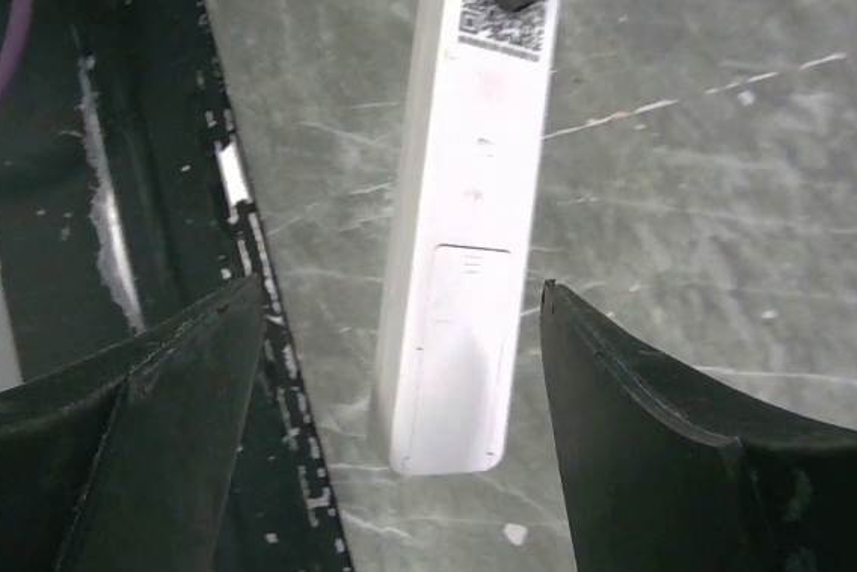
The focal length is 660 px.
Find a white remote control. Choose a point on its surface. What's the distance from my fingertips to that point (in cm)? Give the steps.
Where the fingertips would meet: pixel (398, 296), depth ≈ 14.9 cm
White remote control: pixel (480, 47), depth ≈ 17.2 cm
Ahead = object depth − fingertip depth = 17.2 − 14.9 = 2.3 cm
Right of the fingertips ≈ 2.1 cm
Down from the fingertips ≈ -6.2 cm
Distance = √(ahead² + right² + down²) = √(2.3² + 2.1² + (-6.2)²) = 6.9 cm
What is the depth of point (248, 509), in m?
0.286
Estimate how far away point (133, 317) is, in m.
0.294
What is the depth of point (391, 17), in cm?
33.3
